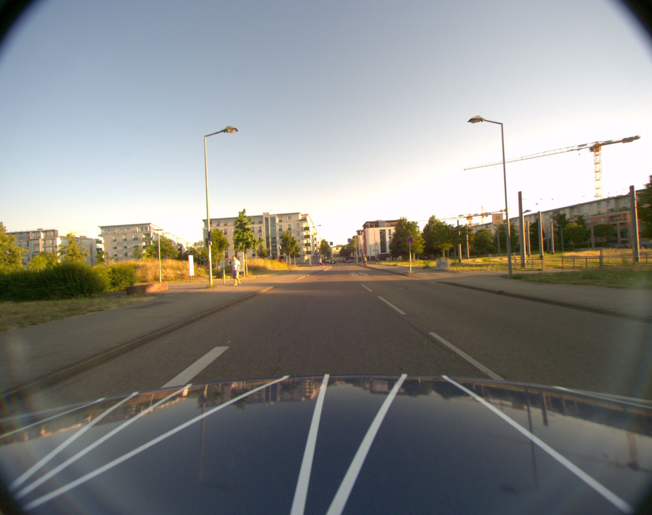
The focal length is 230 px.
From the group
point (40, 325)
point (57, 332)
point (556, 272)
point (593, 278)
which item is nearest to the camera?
point (57, 332)

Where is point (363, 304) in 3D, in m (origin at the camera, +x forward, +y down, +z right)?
(8.36, 1.60, 1.34)

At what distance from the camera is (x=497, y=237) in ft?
188

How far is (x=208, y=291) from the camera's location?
11.7 meters

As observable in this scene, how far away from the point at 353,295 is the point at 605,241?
107 metres

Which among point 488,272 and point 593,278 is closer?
point 593,278

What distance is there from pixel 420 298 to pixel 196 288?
40.2 ft

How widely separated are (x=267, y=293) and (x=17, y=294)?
1069 cm

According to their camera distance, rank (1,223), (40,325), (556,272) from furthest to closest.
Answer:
(1,223)
(556,272)
(40,325)

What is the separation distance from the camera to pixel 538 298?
7830mm

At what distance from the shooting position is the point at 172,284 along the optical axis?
17.2m

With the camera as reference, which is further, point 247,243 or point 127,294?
point 247,243

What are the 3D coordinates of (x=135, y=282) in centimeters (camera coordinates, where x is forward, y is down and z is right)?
(1316, 126, -1103)

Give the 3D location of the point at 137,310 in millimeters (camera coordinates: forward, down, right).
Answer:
(7727, 1699, -6410)

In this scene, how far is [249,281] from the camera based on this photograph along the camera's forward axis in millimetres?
17292

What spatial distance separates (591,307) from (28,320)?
51.1ft

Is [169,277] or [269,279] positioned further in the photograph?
[169,277]

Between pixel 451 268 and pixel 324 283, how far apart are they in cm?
1159

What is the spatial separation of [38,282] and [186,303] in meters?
7.66

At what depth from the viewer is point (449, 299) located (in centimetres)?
884

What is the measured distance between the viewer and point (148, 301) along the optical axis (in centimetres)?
916

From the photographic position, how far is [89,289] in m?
10.6

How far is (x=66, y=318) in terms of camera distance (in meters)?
6.59
